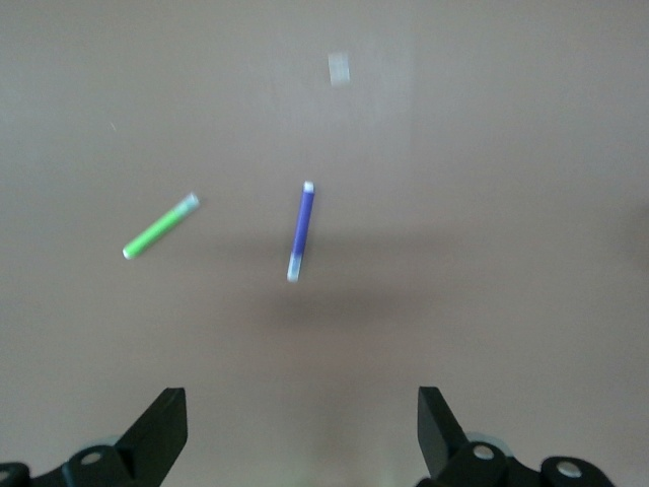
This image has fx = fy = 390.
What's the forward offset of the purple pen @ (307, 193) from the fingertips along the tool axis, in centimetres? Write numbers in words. Thirty-six centimetres
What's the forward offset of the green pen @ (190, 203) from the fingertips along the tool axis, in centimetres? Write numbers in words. Thirty-seven centimetres
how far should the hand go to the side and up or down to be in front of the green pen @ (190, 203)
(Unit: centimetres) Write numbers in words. Left by eighteen centimetres; up by nine centimetres
